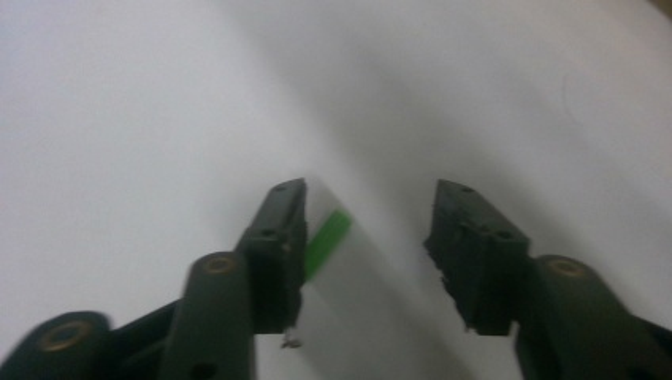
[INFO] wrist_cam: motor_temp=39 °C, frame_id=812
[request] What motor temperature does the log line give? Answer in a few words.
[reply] 39 °C
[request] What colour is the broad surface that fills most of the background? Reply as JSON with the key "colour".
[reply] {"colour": "white"}
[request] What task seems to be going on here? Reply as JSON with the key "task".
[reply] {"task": "reaching for or picking up a small object"}
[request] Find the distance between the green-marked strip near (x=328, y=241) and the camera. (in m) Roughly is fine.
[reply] Maybe 0.11m.
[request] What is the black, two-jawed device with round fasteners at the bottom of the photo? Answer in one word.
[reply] Gripper
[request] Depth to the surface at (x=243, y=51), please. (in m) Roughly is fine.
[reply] It's about 0.13m away.
